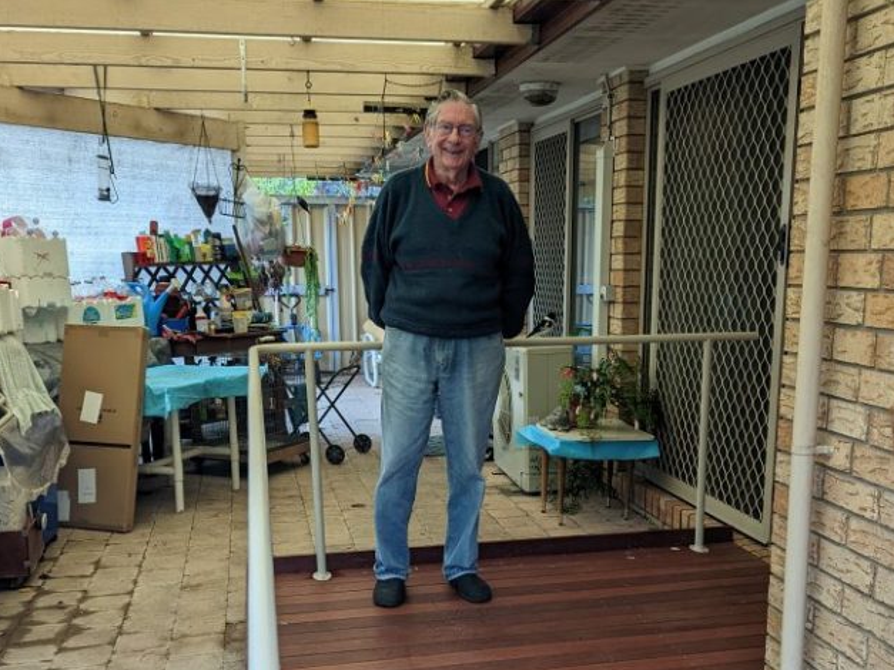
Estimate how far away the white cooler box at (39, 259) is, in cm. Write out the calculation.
Endpoints: (1, 257), (68, 258)
True size ≈ 35.9 cm
Size in the image = √((68 - 1)² + (258 - 257)²) = 67 px
Focal length ≈ 940 px
Distance from the camera = focal length × true size / size in the image = 940 × 35.9 / 67 = 503.7 cm
